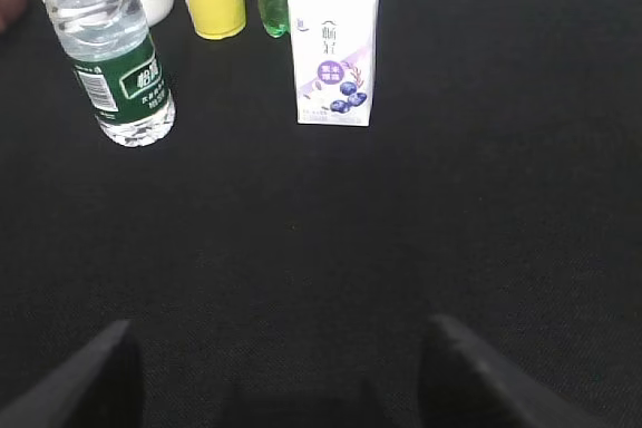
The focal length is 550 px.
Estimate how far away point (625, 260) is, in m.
0.29
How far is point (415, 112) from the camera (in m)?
0.38
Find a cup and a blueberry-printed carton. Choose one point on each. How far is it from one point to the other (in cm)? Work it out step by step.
Cup: pixel (220, 19), depth: about 45.1 cm
Blueberry-printed carton: pixel (328, 38), depth: about 32.9 cm
Difference across the image: about 10.1 cm
Depth difference = 45.1 - 32.9 = 12.2 cm
Distance = sqrt(difference across the image^2 + depth difference^2) = sqrt(10.1^2 + 12.2^2) = 15.8 cm
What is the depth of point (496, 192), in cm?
33.0
